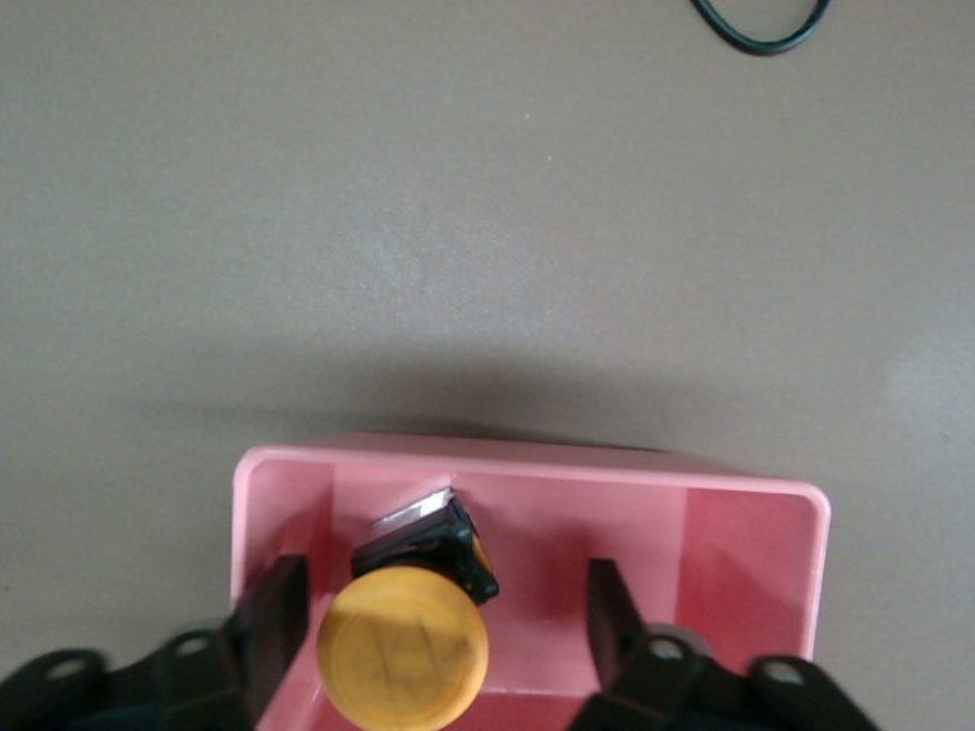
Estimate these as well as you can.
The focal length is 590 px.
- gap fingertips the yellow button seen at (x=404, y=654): 36 millimetres.
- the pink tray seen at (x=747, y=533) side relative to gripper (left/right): Right.
